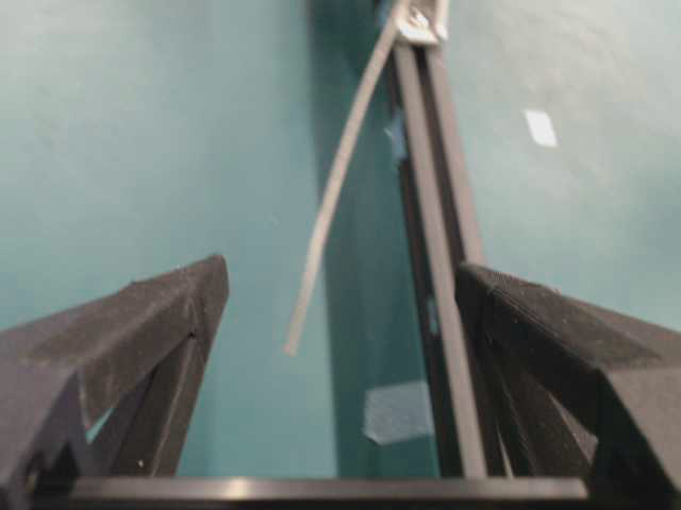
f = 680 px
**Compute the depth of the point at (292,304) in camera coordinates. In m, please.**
0.239 m

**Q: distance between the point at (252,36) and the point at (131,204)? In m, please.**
0.102 m

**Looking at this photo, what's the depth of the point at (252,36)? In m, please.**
0.299 m

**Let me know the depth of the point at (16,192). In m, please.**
0.238 m

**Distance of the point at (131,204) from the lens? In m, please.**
0.246 m

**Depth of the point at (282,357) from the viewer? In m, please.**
0.228 m

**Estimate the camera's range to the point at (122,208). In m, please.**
0.244 m

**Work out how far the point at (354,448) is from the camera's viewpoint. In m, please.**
0.218 m

